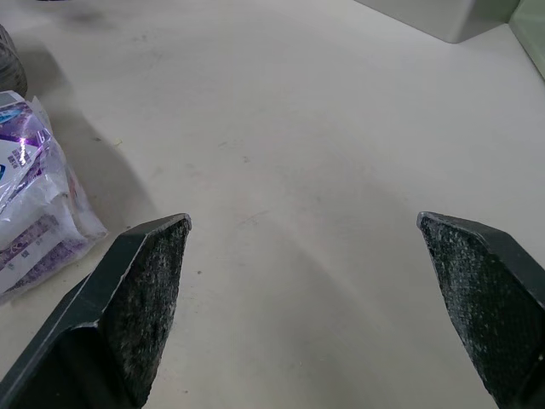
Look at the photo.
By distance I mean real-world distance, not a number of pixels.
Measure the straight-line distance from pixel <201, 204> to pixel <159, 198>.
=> 2.5 cm
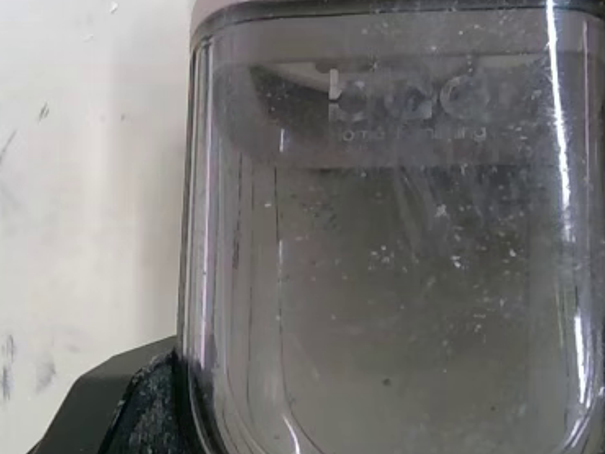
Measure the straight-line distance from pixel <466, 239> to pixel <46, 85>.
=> 10.3 cm
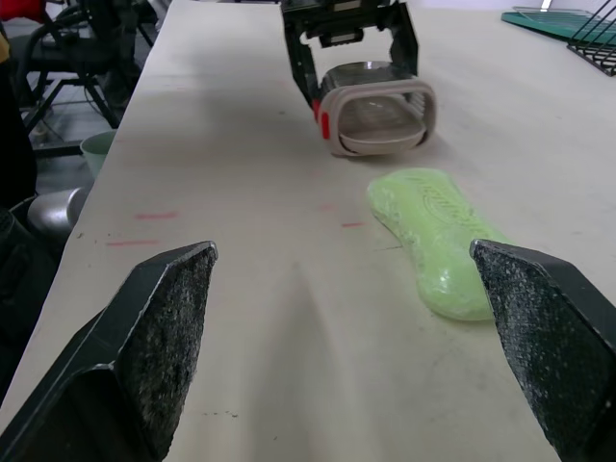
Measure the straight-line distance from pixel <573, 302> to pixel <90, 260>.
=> 16.9 cm
